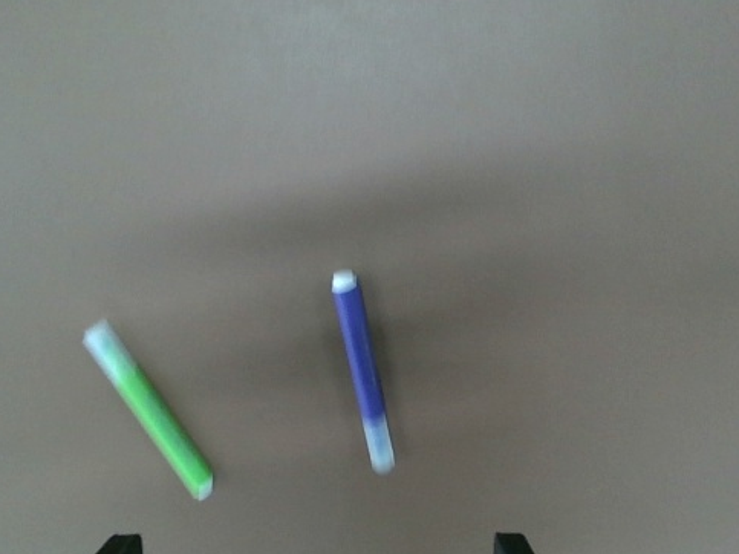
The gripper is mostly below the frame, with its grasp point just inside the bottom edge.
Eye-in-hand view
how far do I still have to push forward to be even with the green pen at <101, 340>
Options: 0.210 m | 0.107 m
0.210 m
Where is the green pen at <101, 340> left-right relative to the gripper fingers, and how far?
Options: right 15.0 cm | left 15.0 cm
left 15.0 cm
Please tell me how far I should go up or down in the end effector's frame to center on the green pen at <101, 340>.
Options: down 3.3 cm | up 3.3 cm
up 3.3 cm
